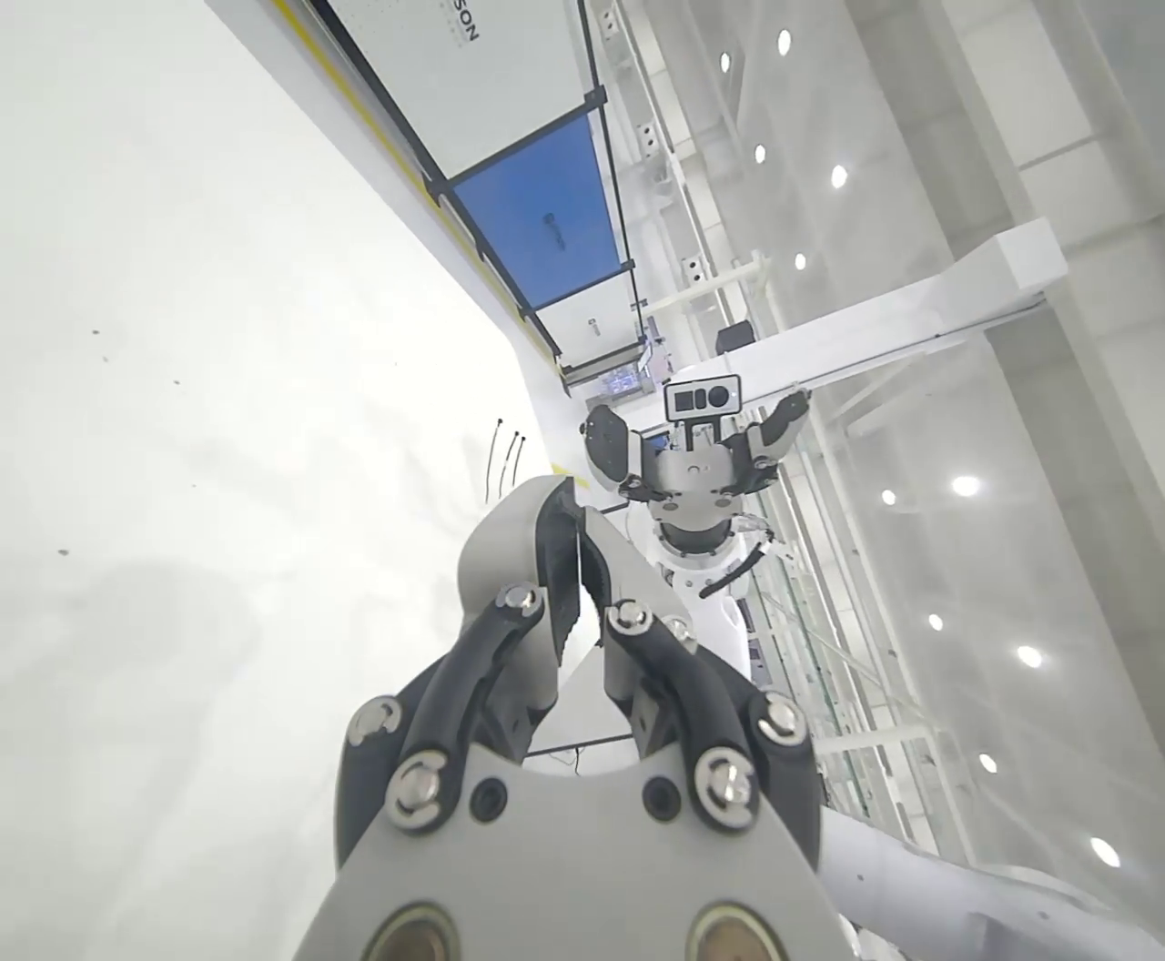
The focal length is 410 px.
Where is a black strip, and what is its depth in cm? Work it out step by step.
Location: (596, 98)
Edge pixels: (442, 191), (606, 91)
Size in pixels = sqrt((606 - 442)^2 + (191 - 91)^2) = 192 px
True size: about 87.0 cm
Depth = focal length * true size / size in pixels = 410 * 87.0 / 192 = 185.8 cm
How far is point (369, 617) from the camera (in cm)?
26.0
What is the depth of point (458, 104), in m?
1.682
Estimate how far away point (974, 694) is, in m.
3.440
